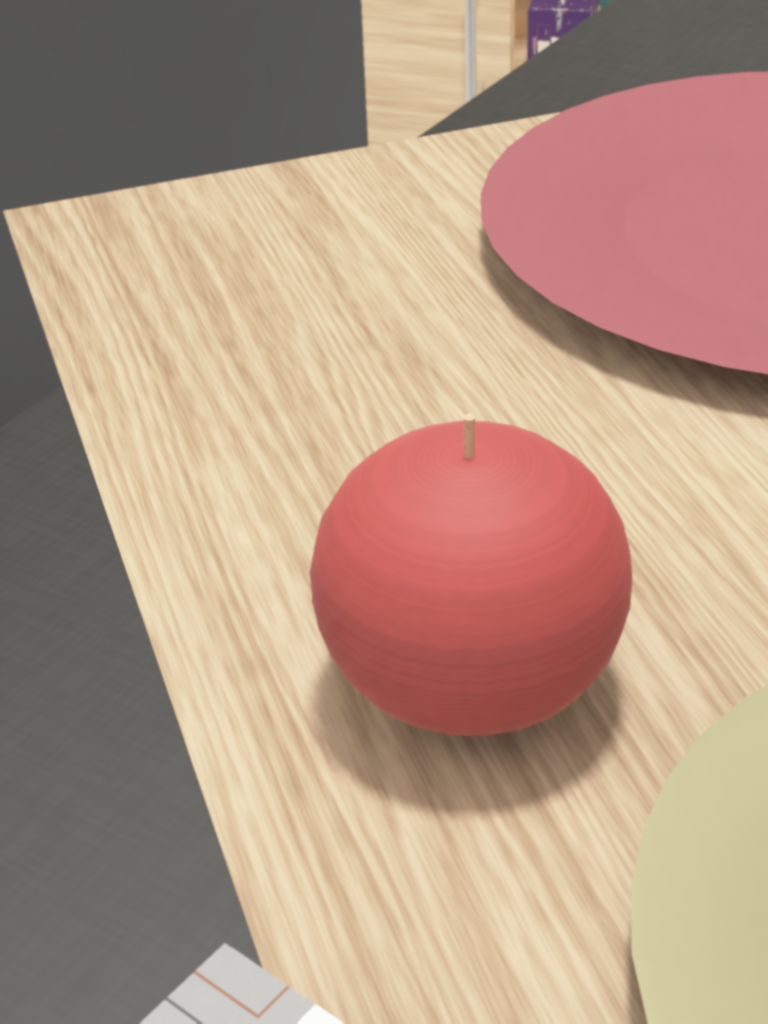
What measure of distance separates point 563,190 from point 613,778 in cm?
29.4

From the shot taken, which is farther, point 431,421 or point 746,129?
point 746,129

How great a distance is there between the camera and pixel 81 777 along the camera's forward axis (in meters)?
0.37

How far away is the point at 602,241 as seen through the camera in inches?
22.17

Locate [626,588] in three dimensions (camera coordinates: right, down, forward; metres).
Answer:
(0.055, 0.017, 0.353)

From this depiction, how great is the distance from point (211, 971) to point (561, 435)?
0.741 feet

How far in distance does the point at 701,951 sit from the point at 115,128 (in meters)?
0.63

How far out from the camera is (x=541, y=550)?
334 millimetres

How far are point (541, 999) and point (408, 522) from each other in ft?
0.34

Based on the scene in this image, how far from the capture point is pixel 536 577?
33.2cm

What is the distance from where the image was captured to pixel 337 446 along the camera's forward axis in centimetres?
47.7

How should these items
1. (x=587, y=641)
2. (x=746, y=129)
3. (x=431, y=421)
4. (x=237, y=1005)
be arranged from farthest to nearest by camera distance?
(x=746, y=129) → (x=431, y=421) → (x=587, y=641) → (x=237, y=1005)

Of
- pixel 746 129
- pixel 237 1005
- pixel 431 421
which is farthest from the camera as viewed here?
pixel 746 129

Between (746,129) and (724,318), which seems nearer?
(724,318)

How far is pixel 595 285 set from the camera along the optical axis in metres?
0.53

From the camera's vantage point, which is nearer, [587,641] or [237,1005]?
[237,1005]

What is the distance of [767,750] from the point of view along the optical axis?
34.9 cm

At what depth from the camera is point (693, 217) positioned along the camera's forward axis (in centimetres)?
58.3

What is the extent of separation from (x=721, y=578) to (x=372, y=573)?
0.404 ft

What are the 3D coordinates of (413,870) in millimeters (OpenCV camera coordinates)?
(6, 79, 342)

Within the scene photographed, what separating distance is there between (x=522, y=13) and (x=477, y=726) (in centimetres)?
171.2

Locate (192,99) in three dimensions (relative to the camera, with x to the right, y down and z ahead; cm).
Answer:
(-10.8, -23.2, 87.7)

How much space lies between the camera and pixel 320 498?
45.5 cm
